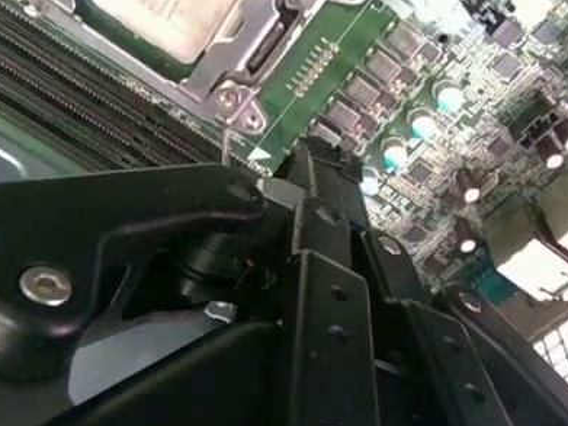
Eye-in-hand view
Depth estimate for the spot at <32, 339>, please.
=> 0.065 m
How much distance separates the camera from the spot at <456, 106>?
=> 0.184 m
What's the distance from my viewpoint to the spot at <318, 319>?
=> 0.083 m
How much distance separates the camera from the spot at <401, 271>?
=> 0.117 m
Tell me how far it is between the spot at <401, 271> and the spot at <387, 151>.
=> 0.085 m
